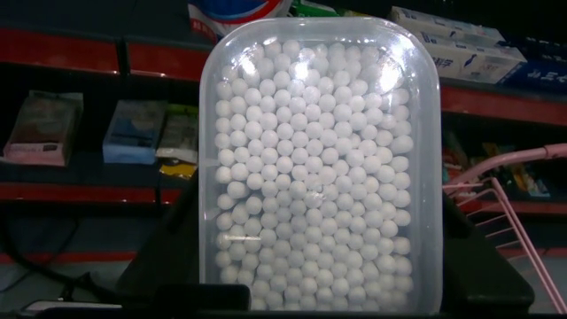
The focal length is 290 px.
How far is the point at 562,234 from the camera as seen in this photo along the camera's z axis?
4.624 ft

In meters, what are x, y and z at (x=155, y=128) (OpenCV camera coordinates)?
(-0.325, -0.079, 0.747)

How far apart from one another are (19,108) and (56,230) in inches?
17.78

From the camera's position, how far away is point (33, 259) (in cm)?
92.2

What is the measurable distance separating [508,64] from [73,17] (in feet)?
2.113

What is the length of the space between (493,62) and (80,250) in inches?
48.12

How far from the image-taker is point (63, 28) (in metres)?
0.343

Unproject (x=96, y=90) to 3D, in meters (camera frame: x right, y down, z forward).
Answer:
(-0.491, -0.182, 0.763)

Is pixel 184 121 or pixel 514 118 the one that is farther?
pixel 184 121

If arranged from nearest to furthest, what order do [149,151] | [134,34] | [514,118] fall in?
[134,34], [514,118], [149,151]

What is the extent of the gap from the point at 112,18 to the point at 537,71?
0.671 m

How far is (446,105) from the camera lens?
479 millimetres

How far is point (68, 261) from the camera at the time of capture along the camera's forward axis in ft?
3.186

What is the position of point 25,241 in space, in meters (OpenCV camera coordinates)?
(-0.833, 0.268, 0.937)

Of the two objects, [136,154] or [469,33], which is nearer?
[469,33]

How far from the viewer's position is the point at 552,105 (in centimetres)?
52.3

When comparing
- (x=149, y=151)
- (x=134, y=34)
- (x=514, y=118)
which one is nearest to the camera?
(x=134, y=34)

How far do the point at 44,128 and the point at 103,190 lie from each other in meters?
0.203

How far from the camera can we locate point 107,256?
3.236 ft

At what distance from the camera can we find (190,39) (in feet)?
1.238

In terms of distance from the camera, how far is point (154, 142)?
725mm

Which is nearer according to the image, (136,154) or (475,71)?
(475,71)

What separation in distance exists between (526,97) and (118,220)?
118.7 cm
